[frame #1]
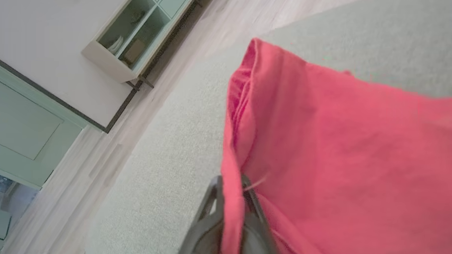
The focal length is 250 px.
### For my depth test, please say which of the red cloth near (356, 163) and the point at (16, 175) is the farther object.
the point at (16, 175)

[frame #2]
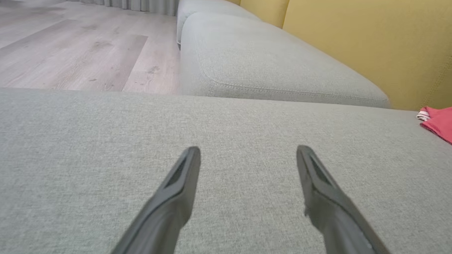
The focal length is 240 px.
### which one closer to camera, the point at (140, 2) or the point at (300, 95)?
the point at (300, 95)

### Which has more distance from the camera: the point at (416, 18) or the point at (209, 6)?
the point at (209, 6)

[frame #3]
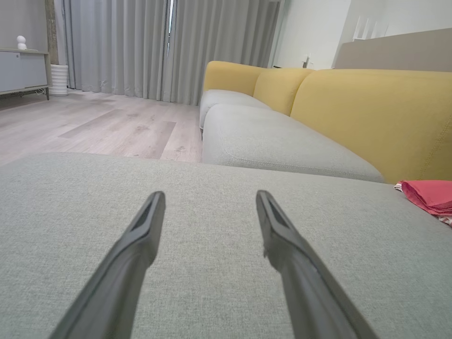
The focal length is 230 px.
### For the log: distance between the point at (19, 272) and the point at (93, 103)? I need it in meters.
2.97 meters

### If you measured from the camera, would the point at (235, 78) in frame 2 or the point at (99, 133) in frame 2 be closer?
the point at (99, 133) in frame 2

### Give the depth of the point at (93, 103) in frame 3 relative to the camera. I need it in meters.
2.65 meters

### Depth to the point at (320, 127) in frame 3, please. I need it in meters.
1.27 meters

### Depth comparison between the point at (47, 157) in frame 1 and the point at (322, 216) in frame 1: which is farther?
the point at (47, 157) in frame 1

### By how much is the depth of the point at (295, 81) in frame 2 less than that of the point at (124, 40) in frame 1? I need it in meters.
1.41 meters

